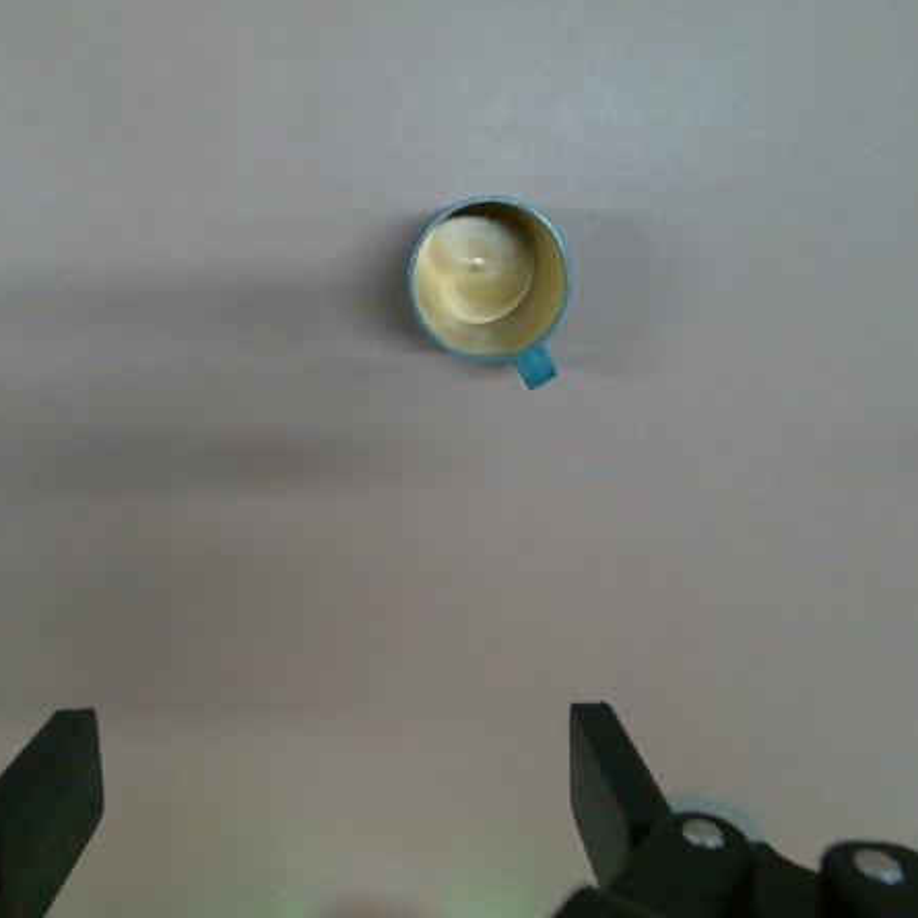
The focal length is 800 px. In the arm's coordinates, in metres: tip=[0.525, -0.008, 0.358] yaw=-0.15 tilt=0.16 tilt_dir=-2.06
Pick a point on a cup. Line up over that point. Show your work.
Cup: at (487, 277)
Going straight down, the gripper lands at: (399, 366)
Gap right in the image ≈ 0.055 m
Gap up in the image ≈ 0.056 m
Image right, in the arm's axes = (cos(yaw), sin(yaw)) = (cos(-0.15), sin(-0.15)) = (0.989, -0.149)
Image up, in the arm's axes = (-sin(yaw), cos(yaw)) = (0.149, 0.989)
Move = gap right · image right + gap up · image up = 0.055 · (0.989, -0.149) + 0.056 · (0.149, 0.989) = (0.063, 0.047) m
Goal = tip + move = (0.525, -0.008) + (0.063, 0.047) = (0.588, 0.039) m
Length of the move = √(0.063² + 0.047²) = 0.079 m
Lined up before the move (within 0.02 m)? 0.079 ≥ 0.02, so no
